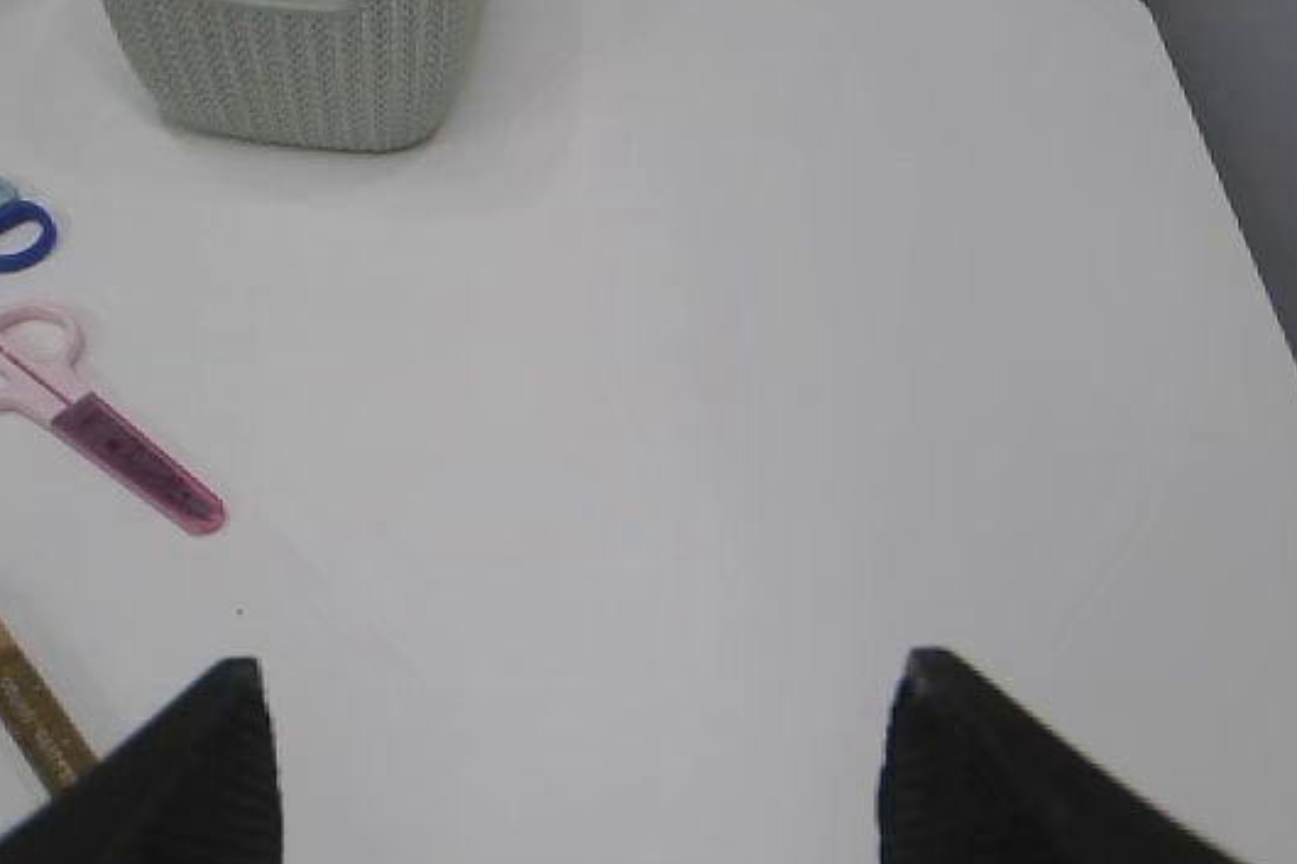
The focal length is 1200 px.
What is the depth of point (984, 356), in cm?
47.0
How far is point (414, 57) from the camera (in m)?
0.465
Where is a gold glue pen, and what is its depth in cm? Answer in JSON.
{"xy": [57, 752], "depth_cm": 32.8}
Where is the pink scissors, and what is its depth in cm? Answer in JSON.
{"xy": [47, 390], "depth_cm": 41.3}
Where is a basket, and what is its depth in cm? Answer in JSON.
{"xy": [280, 18], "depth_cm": 44.0}
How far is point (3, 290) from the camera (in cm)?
44.4
